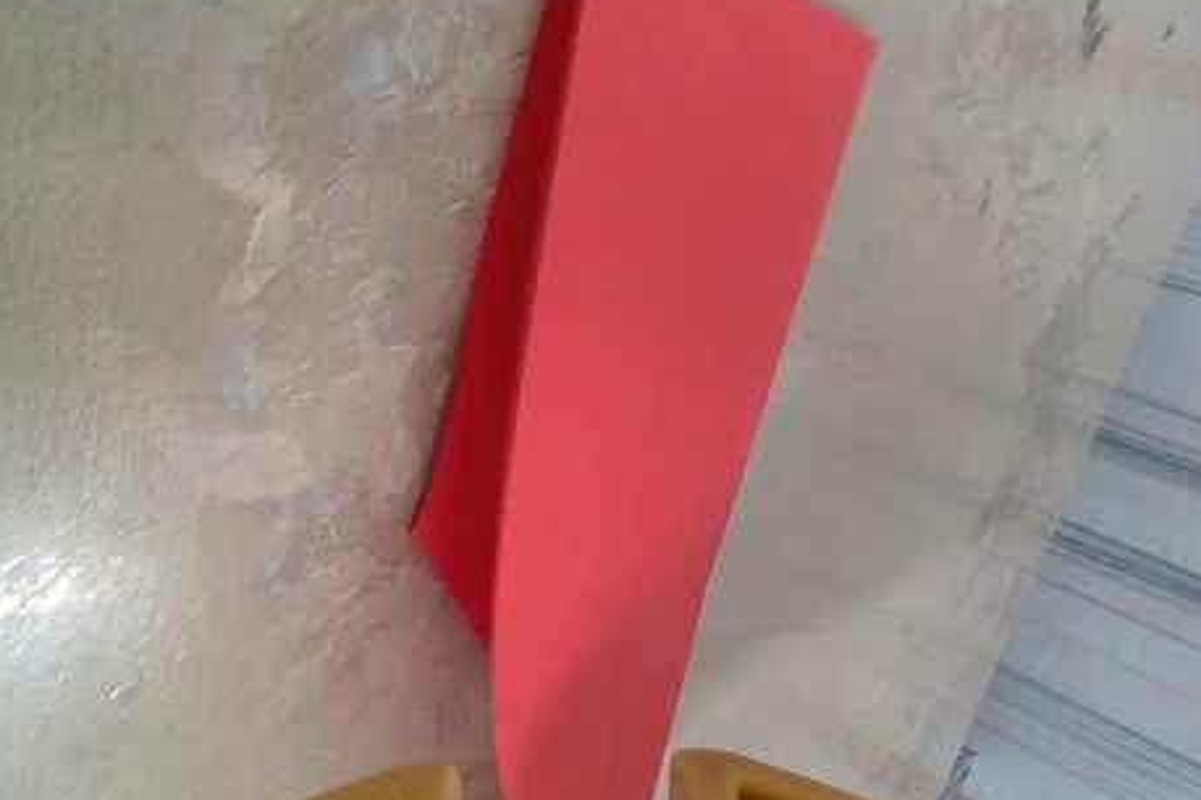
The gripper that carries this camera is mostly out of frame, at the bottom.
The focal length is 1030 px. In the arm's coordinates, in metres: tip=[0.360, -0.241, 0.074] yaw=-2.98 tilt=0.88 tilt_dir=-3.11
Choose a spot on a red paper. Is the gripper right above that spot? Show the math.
Red paper: at (690, 103)
Going straight down, the gripper lands at: (191, 539)
Gap right in the image ≈ 0.096 m
Gap up in the image ≈ 0.036 m
Image right, in the arm's axes = (cos(yaw), sin(yaw)) = (cos(-2.98), sin(-2.98)) = (-0.987, -0.161)
Image up, in the arm's axes = (-sin(yaw), cos(yaw)) = (0.161, -0.987)
Move = gap right × image right + gap up × image up = 0.096 × (-0.987, -0.161) + 0.036 × (0.161, -0.987) = (-0.089, -0.051) m
New position = tip + move = (0.360, -0.241) + (-0.089, -0.051) = (0.271, -0.292) m
Length of the move = √((-0.089)² + (-0.051)²) = 0.103 m
Lined up (within 0.02 m)? 0.103 ≥ 0.02, so no
